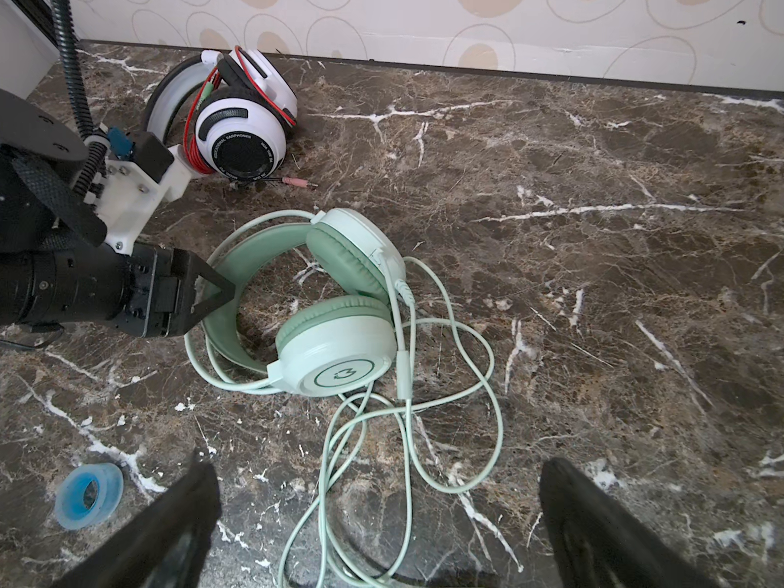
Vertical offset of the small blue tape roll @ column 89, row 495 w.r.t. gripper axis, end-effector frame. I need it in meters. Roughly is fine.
0.22 meters down.
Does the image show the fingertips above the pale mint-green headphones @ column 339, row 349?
No.
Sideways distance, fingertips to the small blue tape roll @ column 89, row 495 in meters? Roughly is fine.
0.28 meters left.
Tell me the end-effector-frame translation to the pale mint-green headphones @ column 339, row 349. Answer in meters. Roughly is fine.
0.03 meters left, 0.05 meters down, 0.12 meters forward.
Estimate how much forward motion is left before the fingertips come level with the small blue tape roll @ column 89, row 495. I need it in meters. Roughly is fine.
0.14 meters.
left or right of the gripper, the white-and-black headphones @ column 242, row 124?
Left.
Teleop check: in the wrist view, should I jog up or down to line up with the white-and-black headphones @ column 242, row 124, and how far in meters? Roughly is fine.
0.07 meters up.
